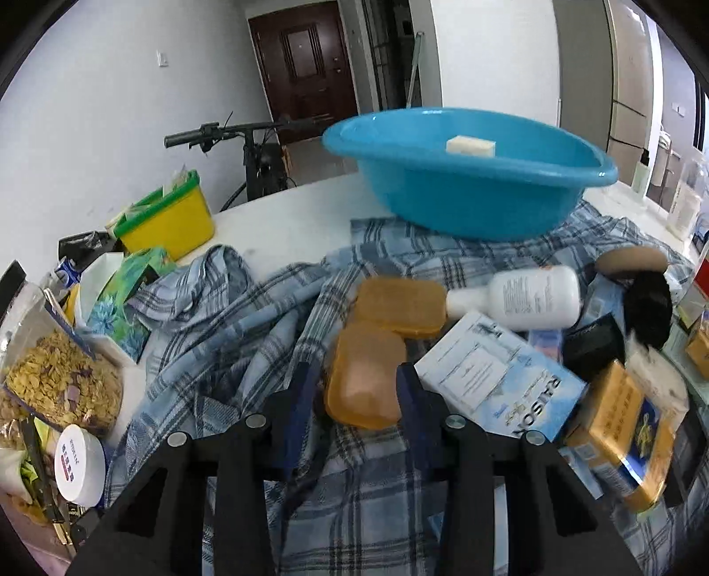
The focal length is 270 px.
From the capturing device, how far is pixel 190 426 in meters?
0.125

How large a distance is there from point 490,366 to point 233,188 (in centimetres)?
173.6

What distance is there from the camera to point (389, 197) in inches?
9.77

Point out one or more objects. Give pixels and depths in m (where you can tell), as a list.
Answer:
- cereal jar [58, 386]
- blue basin [470, 177]
- plaid shirt [248, 319]: 0.167 m
- gold pack [621, 426]
- white bottle [527, 297]: 0.135 m
- RAISON box [496, 381]: 0.122 m

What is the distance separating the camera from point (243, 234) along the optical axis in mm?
329

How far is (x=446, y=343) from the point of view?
5.82 inches

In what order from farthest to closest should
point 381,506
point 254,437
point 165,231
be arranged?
point 165,231, point 381,506, point 254,437

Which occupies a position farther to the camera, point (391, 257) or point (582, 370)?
point (391, 257)

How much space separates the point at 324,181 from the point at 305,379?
372 millimetres

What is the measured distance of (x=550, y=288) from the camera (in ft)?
0.413

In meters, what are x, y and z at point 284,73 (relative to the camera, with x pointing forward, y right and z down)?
(2.690, -0.943, -3.085)

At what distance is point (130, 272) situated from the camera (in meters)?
0.217

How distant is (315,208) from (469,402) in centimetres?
29.8

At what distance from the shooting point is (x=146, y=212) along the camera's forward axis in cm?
24.9

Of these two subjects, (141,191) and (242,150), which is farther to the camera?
(242,150)

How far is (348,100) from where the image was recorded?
314.2 cm

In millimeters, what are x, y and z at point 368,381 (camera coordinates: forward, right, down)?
(137, 8, 43)

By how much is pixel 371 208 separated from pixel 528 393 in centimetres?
26.7
